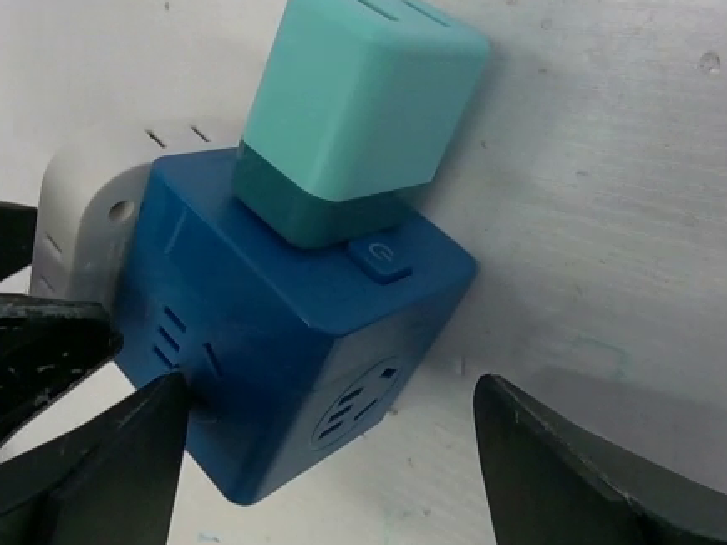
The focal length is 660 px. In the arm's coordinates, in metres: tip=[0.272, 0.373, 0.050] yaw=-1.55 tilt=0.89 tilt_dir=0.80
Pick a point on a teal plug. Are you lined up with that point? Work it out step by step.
Teal plug: pixel (370, 77)
Going straight down, the gripper lands at: (331, 392)
Error right in the picture ≈ 0.018 m
Error up in the picture ≈ 0.067 m
Picture right, in the arm's axes = (cos(yaw), sin(yaw)) = (cos(-1.55), sin(-1.55)) = (0.021, -1.000)
Picture up, in the arm's axes = (-sin(yaw), cos(yaw)) = (1.000, 0.021)
Move = error right * picture right + error up * picture up = 0.018 * (0.021, -1.000) + 0.067 * (1.000, 0.021) = (0.067, -0.017) m
New position = tip + move = (0.272, 0.373) + (0.067, -0.017) = (0.339, 0.356) m
Length of the move = sqrt(0.067^2 + (-0.017)^2) = 0.069 m
Lined up (within 0.02 m)? 0.069 >= 0.02, so no
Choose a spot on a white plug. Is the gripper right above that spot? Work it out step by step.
White plug: pixel (96, 178)
Going straight down, the gripper lands at: (331, 392)
Error right in the picture ≈ -0.039 m
Error up in the picture ≈ 0.048 m
Picture right, in the arm's axes = (cos(yaw), sin(yaw)) = (cos(-1.55), sin(-1.55)) = (0.021, -1.000)
Picture up, in the arm's axes = (-sin(yaw), cos(yaw)) = (1.000, 0.021)
Move = error right * picture right + error up * picture up = -0.039 * (0.021, -1.000) + 0.048 * (1.000, 0.021) = (0.047, 0.040) m
New position = tip + move = (0.272, 0.373) + (0.047, 0.040) = (0.319, 0.413) m
Length of the move = sqrt(0.047^2 + 0.040^2) = 0.062 m
Lined up (within 0.02 m)? 0.062 >= 0.02, so no
